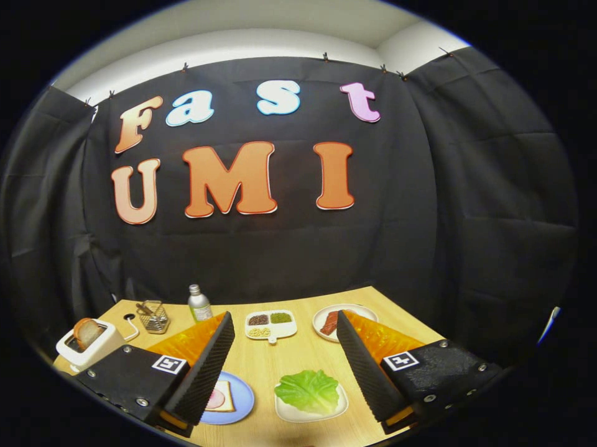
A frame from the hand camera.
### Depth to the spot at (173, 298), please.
The estimated depth of the spot at (173, 298) from the camera is 76.4 centimeters.

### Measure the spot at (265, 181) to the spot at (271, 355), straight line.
The 3D distance between the spot at (265, 181) and the spot at (271, 355) comes to 66.2 centimeters.

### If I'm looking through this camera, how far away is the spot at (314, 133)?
The scene depth at the spot at (314, 133) is 75.4 centimeters.

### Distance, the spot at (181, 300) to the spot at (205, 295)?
From the spot at (181, 300) to the spot at (205, 295) it is 14.0 centimeters.

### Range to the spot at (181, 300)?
The spot at (181, 300) appears at a camera distance of 76.9 centimeters.

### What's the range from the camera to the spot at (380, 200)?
The camera sees the spot at (380, 200) at a depth of 81.7 centimeters.

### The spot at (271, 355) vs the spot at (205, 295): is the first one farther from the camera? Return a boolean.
False

